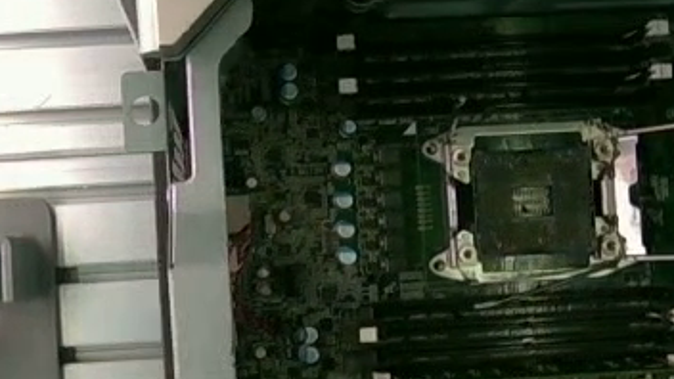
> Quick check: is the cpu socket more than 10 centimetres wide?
No.
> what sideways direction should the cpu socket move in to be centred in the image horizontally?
Left.
